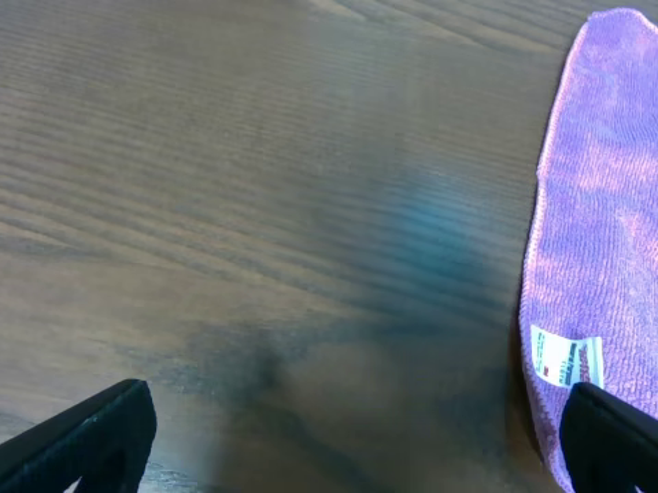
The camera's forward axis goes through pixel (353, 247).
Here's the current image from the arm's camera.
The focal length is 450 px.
[request] How is the white label positioned relative to the gripper's fingertips? Answer with x, y, z in cm, where the camera axes are x right, y down, z forward.
[reply] (9.0, 1.4, 8.9)
